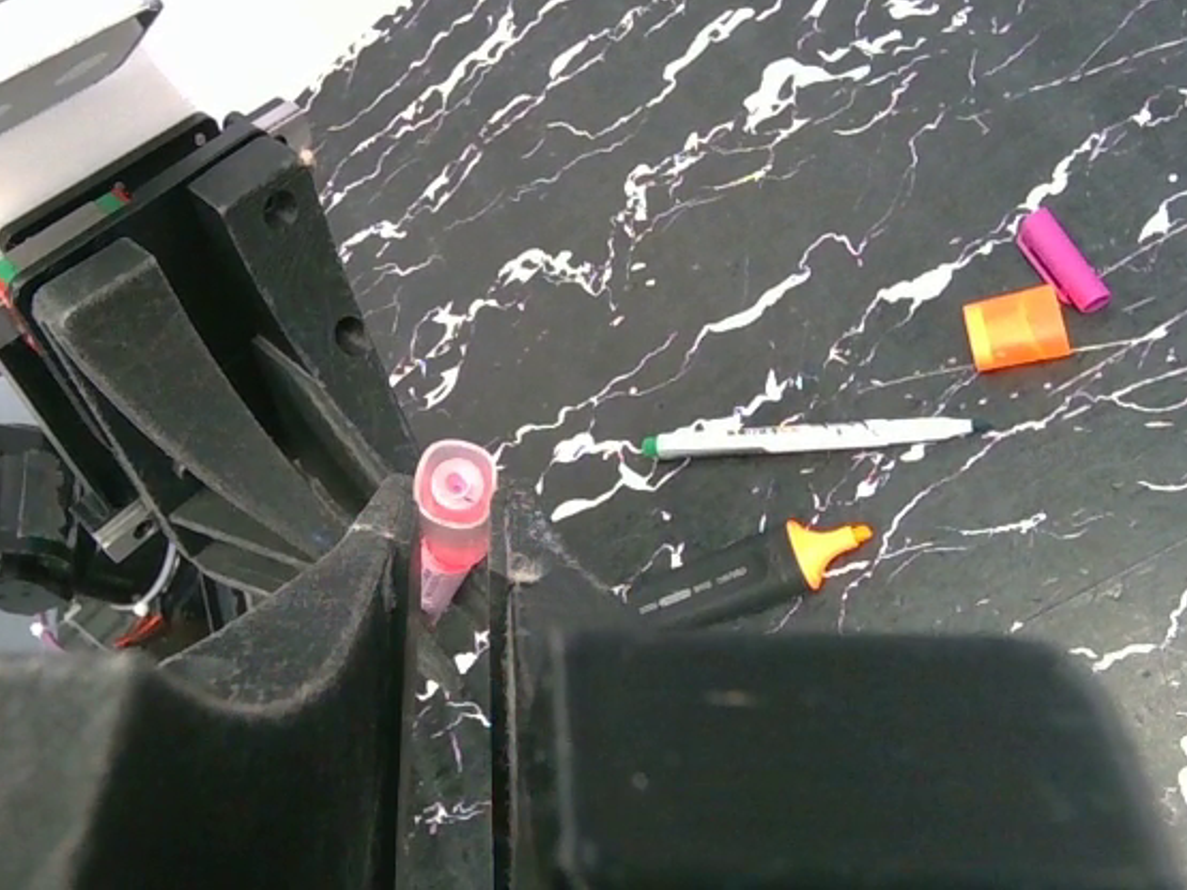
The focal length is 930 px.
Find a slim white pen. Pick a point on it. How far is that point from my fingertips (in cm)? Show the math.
Where the fingertips would meet: pixel (457, 496), depth ~ 14.9 cm
Slim white pen: pixel (807, 437), depth ~ 36.4 cm
Forward = object depth - fingertip depth = 36.4 - 14.9 = 21.5 cm
Right of the fingertips ~ 12.6 cm
Down from the fingertips ~ 0.3 cm
Distance = sqrt(forward**2 + right**2 + down**2) = sqrt(21.5**2 + 12.6**2 + 0.3**2) = 24.9 cm
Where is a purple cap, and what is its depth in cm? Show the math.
Location: (1066, 259)
Opposite edges: (1024, 215), (1096, 311)
Apparent span = sqrt((1096 - 1024)**2 + (311 - 215)**2) = 120 px
Actual span ~ 4.4 cm
Depth = focal length * actual span / apparent span = 930 * 4.4 / 120 = 34.1 cm
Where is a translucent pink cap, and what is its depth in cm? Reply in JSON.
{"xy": [454, 495], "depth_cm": 13.4}
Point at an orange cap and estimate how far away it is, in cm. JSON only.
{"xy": [1016, 326], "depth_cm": 33.1}
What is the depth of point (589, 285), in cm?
45.5
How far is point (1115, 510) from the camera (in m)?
0.308
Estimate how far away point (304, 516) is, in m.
0.197
